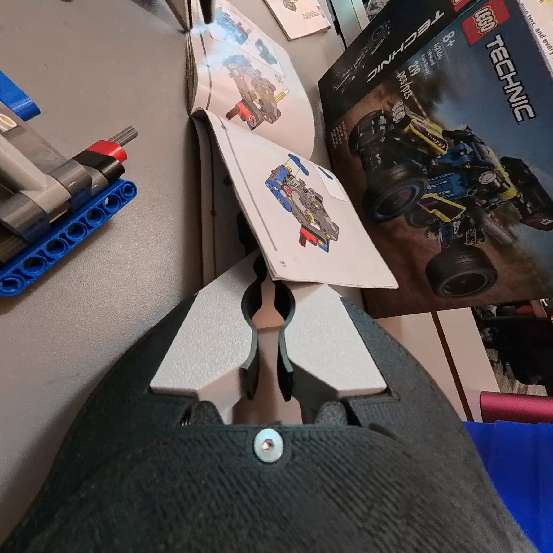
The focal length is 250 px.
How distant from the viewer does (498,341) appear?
1.655m

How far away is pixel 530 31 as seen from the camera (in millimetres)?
145

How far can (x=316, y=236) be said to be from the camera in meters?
0.128

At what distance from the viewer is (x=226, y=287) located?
0.324 ft

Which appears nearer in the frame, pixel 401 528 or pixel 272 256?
pixel 401 528

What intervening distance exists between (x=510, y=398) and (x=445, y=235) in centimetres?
31.1

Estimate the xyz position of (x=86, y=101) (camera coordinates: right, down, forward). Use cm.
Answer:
(-9.0, -8.4, 11.3)

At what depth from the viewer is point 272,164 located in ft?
0.466

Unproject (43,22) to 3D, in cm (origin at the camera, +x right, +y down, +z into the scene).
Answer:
(-10.8, -11.8, 10.9)

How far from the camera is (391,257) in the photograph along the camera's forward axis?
205 millimetres

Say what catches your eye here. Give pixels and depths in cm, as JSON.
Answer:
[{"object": "booklet", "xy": [296, 206], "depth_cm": 13.3}]

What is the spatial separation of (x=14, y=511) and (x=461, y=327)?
1.542ft

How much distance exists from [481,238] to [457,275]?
0.027m

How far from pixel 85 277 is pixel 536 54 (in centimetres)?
26.0

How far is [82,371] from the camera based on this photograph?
92 mm

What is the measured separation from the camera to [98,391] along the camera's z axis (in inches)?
2.43

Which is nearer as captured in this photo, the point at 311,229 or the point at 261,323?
the point at 311,229
